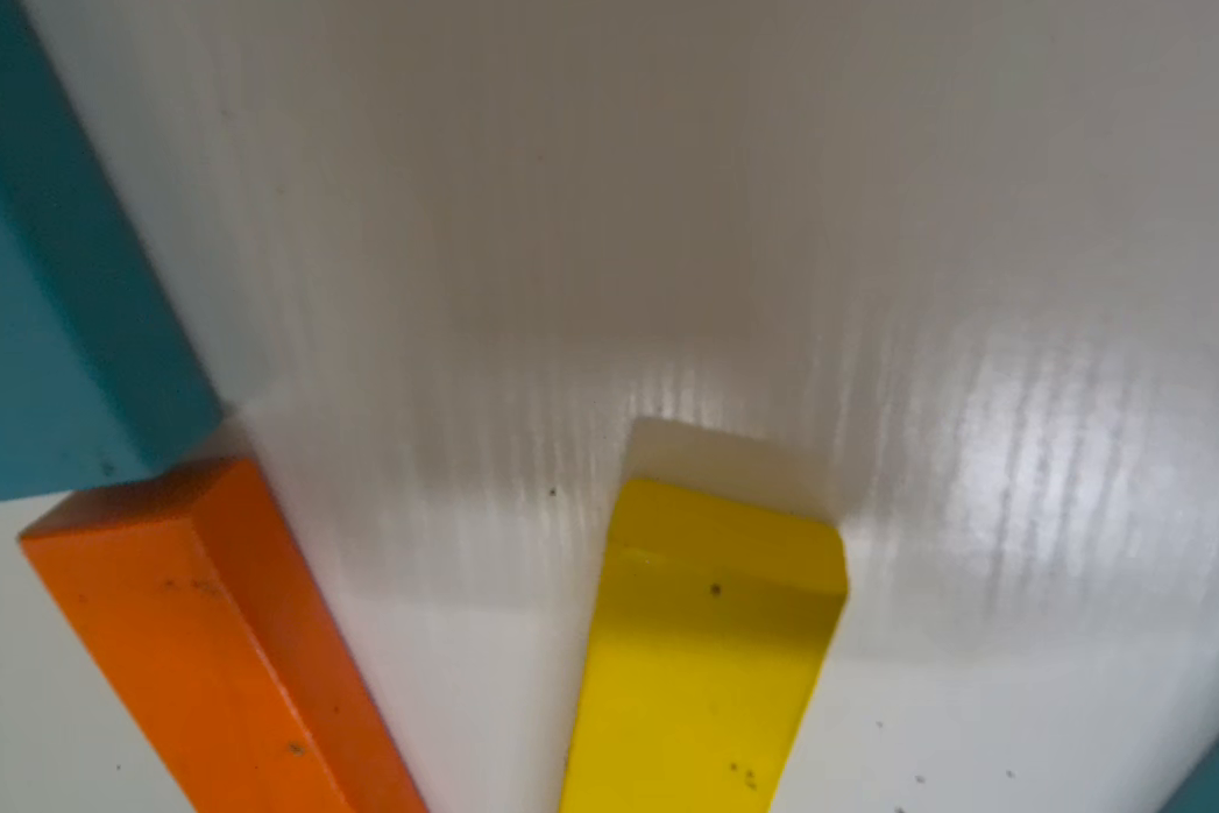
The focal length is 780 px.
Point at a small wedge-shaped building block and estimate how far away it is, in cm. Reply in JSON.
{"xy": [725, 578], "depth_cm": 9.2}
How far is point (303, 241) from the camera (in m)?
0.09
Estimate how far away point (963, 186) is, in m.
0.08
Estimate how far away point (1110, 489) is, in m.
0.10
